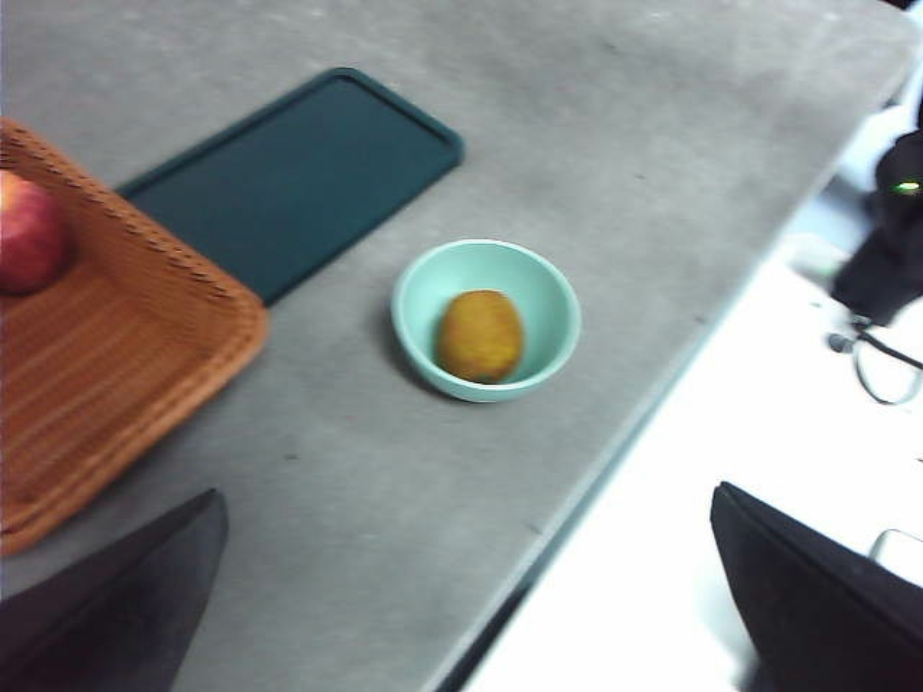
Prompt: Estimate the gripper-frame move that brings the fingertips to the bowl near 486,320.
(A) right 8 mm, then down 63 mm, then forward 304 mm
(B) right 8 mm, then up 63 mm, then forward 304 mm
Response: A

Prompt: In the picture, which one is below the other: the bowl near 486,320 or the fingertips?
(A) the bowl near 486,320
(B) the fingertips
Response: B

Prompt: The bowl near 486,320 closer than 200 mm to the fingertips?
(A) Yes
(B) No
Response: B

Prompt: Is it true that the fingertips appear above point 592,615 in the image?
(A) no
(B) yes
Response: B

